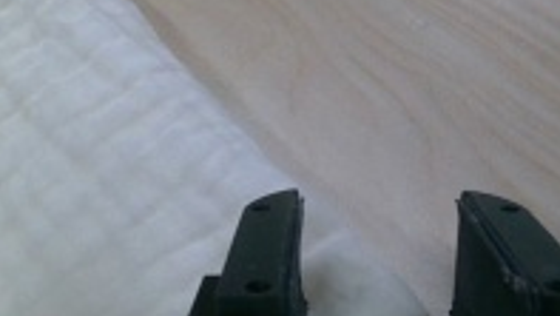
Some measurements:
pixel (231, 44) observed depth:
6.1 inches
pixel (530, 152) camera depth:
4.8 inches
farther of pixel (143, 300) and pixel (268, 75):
Pixel (268, 75)
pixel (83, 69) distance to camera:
5.6 inches
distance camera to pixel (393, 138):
5.2 inches
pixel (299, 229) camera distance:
3.5 inches
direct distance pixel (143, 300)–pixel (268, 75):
2.8 inches
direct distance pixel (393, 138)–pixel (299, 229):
1.9 inches
